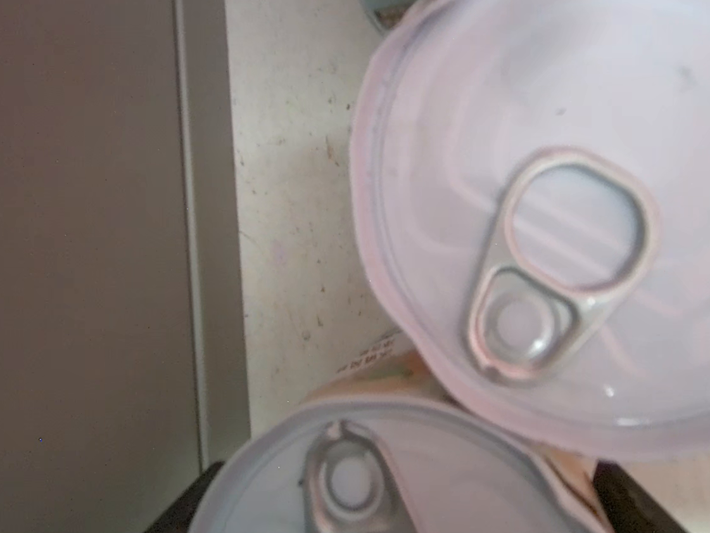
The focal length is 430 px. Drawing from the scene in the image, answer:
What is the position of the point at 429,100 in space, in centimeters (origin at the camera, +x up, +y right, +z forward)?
(2.3, 1.1, 6.2)

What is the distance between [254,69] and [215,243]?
54 millimetres

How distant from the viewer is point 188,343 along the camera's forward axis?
129 millimetres

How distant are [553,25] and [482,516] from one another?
69 mm

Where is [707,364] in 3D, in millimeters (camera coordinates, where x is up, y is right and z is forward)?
(-13, 48, 53)

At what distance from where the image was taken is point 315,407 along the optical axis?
7.4cm

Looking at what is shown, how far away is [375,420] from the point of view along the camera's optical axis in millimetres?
70

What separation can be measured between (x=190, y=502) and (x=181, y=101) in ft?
0.318

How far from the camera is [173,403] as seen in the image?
12.4 cm

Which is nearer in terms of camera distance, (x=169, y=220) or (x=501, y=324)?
(x=501, y=324)

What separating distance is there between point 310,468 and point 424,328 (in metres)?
0.029

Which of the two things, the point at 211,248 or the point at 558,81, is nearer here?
the point at 558,81

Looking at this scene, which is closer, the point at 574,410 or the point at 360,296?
the point at 574,410

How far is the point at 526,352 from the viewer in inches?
2.39

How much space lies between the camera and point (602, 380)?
58 mm

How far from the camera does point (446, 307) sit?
0.063 meters

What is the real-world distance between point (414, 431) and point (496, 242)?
31 millimetres

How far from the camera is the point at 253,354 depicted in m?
0.144

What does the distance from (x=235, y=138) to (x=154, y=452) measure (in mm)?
87

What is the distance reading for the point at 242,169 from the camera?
0.464 ft

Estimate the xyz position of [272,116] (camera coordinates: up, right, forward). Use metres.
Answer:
(0.045, -0.025, 0.137)
